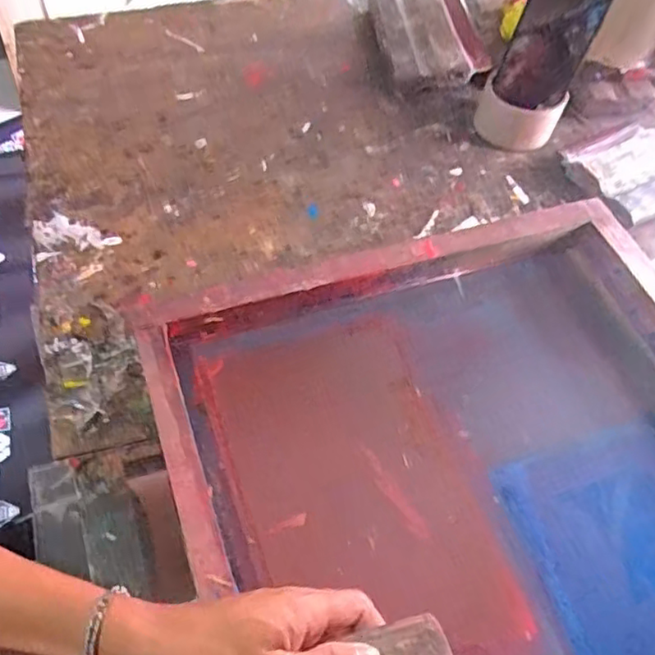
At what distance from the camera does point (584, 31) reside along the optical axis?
65.0 cm

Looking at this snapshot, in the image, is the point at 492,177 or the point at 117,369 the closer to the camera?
the point at 117,369

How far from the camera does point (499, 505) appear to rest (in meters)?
0.47

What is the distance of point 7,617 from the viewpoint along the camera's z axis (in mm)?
284

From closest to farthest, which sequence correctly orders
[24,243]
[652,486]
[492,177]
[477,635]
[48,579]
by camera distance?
1. [48,579]
2. [477,635]
3. [652,486]
4. [492,177]
5. [24,243]

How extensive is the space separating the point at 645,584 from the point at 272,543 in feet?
0.87

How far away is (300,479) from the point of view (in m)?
0.47

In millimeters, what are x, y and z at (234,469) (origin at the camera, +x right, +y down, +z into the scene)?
(-72, 109, 468)

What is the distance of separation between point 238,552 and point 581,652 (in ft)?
0.78

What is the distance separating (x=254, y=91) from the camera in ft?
2.35

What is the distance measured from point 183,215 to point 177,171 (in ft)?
0.19

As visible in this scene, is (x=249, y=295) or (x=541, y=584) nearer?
(x=541, y=584)

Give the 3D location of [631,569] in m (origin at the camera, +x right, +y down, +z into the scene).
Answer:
(0.217, 0.175, 0.466)

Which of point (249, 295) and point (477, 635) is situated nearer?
point (477, 635)

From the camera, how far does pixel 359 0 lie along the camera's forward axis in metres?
0.85

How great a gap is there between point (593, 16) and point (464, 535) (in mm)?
502

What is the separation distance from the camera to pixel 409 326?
55.3cm

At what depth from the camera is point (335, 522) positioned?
450 millimetres

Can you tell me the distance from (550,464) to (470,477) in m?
0.07

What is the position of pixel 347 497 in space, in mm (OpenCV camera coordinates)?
(14, 126, 460)

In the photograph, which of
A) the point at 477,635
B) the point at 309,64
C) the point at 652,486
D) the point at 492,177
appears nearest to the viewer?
the point at 477,635

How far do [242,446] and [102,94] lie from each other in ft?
1.46

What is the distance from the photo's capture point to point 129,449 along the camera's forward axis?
468mm
